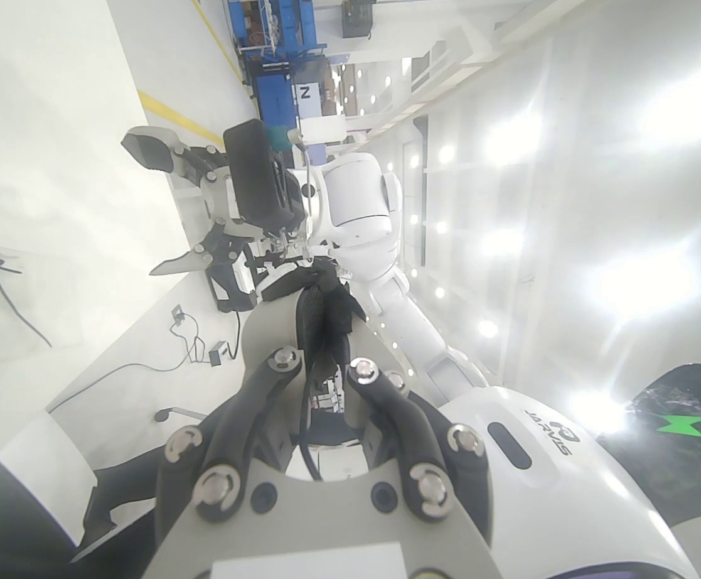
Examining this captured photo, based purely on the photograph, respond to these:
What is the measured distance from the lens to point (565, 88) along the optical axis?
13.284ft

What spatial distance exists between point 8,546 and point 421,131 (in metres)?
7.435

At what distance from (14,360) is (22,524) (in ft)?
1.652

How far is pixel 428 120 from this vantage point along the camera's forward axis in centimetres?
620.9

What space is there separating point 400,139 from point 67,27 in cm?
739.9

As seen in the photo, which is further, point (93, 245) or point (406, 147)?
point (406, 147)

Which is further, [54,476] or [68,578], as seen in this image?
[54,476]

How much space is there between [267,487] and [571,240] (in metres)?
5.064

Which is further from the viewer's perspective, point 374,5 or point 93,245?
point 374,5

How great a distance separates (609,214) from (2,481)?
5.139 meters

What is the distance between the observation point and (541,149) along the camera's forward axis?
4.330m

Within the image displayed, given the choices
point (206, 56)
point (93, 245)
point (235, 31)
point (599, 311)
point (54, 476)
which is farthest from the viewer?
point (235, 31)

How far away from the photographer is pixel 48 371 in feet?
0.879

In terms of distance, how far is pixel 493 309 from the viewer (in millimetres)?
5206

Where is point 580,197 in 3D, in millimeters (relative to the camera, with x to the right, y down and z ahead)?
(2991, -1192, 3957)

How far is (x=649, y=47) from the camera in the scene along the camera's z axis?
3.342 m

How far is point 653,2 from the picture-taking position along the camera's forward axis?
3.305m

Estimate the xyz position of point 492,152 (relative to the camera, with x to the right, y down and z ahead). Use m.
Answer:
(2.361, -2.286, 5.003)

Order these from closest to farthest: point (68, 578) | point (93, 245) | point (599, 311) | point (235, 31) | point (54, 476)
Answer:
point (93, 245) → point (68, 578) → point (54, 476) → point (599, 311) → point (235, 31)

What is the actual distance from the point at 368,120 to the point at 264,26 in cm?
281.1

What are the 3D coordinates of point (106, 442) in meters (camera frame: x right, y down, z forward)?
(-1.018, 0.637, 1.072)

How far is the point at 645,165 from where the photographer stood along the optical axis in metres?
3.411

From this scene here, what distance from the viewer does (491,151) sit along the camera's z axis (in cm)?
502.0
